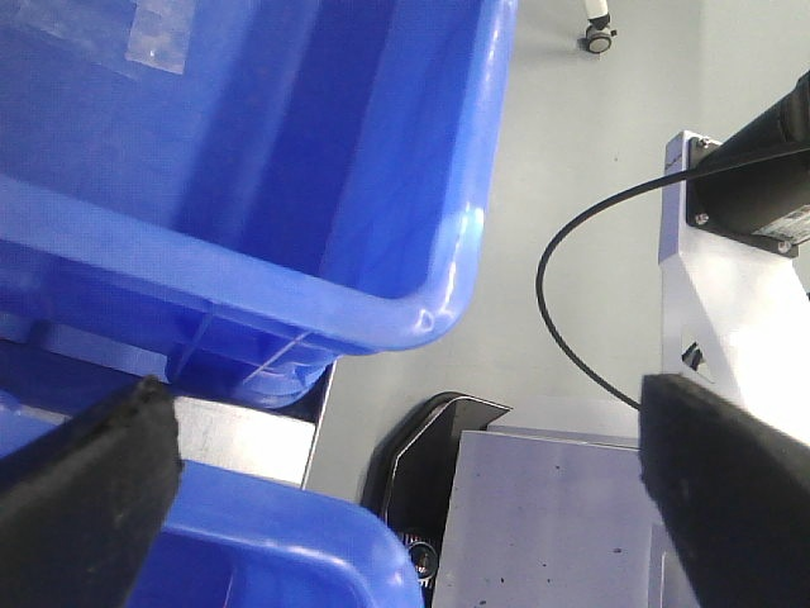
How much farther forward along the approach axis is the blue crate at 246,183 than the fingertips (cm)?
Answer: About 26.7 cm, forward only.
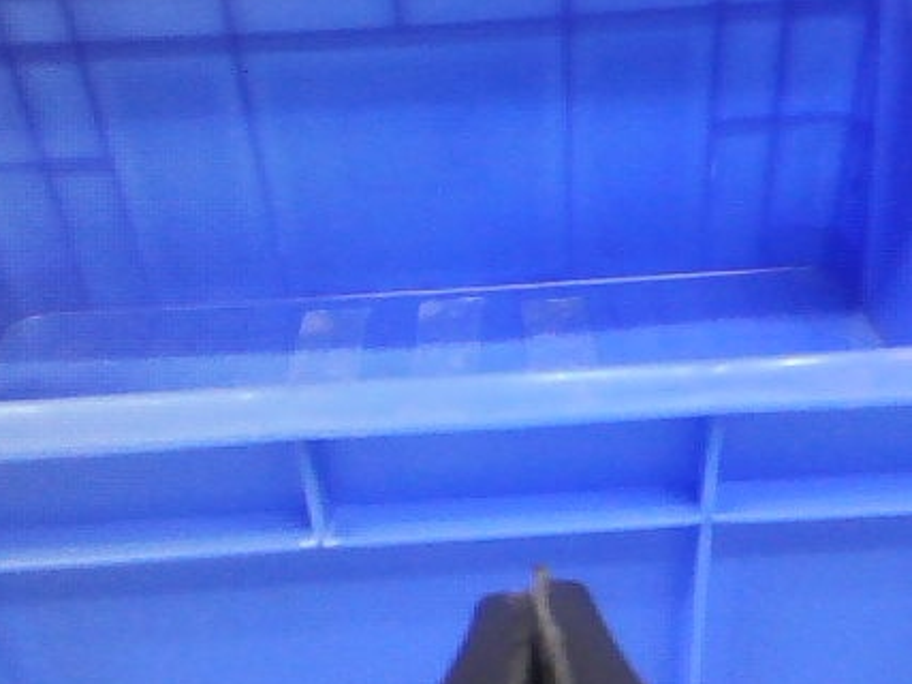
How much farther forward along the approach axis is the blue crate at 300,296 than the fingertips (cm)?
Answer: About 35.8 cm, forward only.
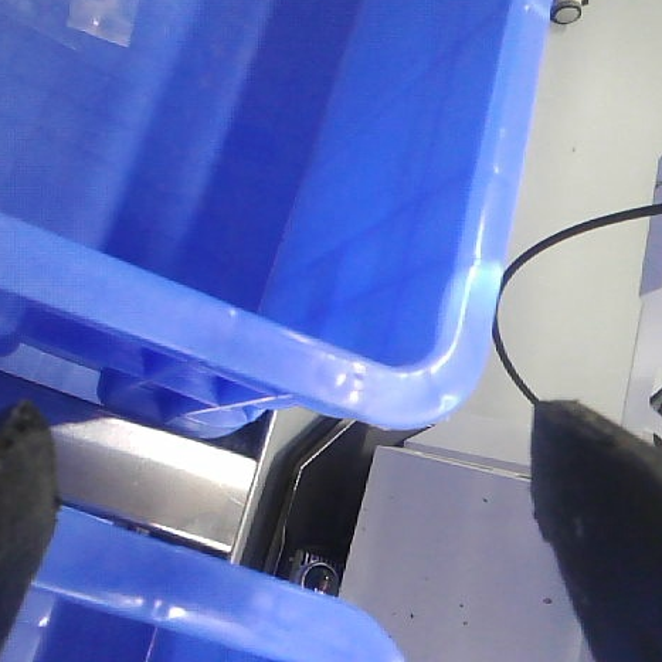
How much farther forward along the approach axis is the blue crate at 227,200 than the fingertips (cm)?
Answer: About 26.2 cm, forward only.
